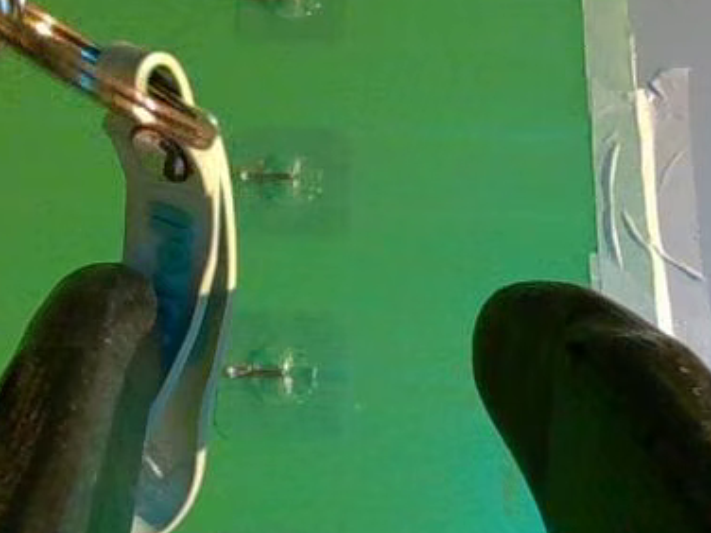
Operator: The white-and-blue key tag at (174,352): less than 4.8 centimetres from camera? (Y/N)
Robot: N.
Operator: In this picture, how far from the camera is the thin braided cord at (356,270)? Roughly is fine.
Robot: Not in view.
Operator: the depth at the surface at (125,87)? Roughly is fine.
Robot: 9 centimetres.
